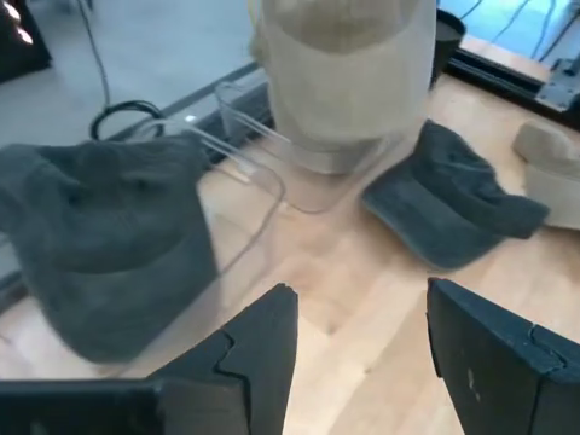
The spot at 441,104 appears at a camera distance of 641 mm.
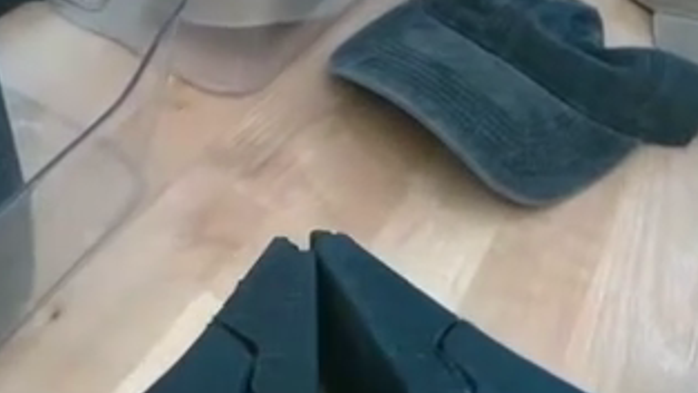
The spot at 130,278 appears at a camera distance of 306 mm.
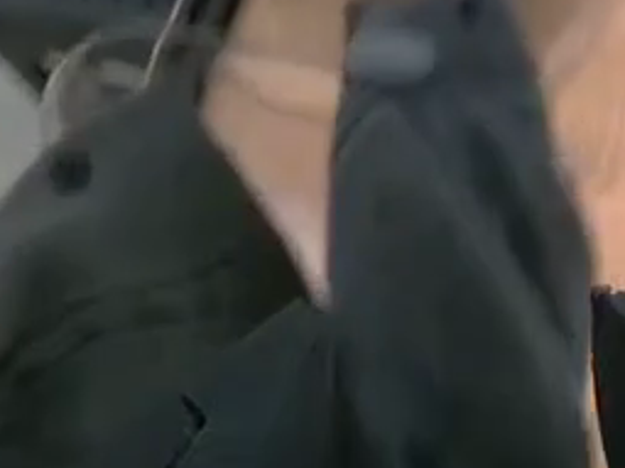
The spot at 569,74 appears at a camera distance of 355 mm.
